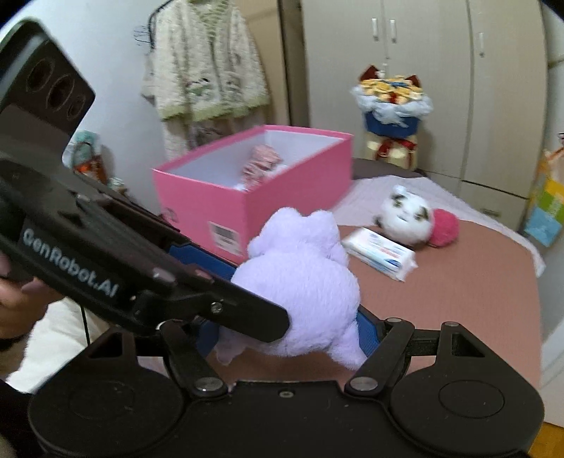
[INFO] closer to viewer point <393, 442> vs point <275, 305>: point <393, 442>
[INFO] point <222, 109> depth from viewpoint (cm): 103
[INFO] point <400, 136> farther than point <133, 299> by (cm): 68
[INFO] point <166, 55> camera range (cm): 76
